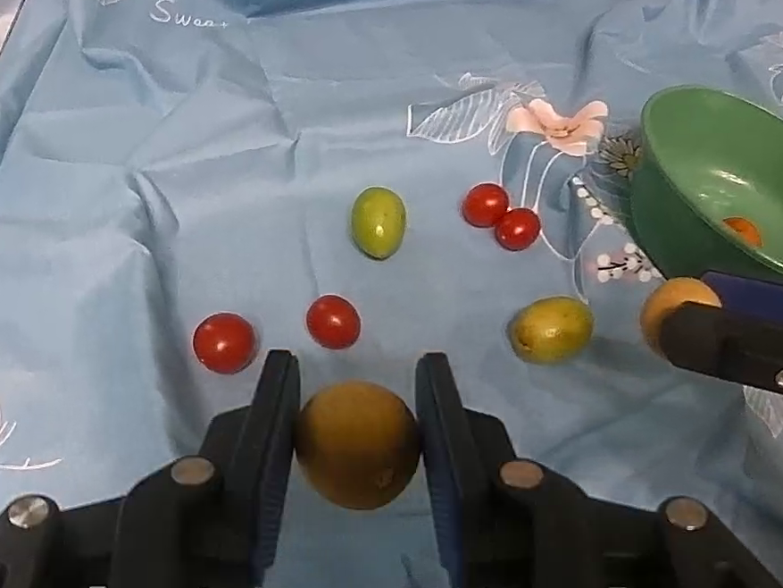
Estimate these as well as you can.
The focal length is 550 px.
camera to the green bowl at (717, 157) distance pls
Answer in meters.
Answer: Depth: 0.396 meters.
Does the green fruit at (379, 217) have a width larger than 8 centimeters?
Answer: No.
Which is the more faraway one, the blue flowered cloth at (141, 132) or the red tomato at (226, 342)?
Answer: It's the blue flowered cloth.
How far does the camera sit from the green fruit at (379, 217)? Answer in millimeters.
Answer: About 324 millimeters.
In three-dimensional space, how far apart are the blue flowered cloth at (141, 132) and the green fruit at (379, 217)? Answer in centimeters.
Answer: That's roughly 20.6 centimeters.
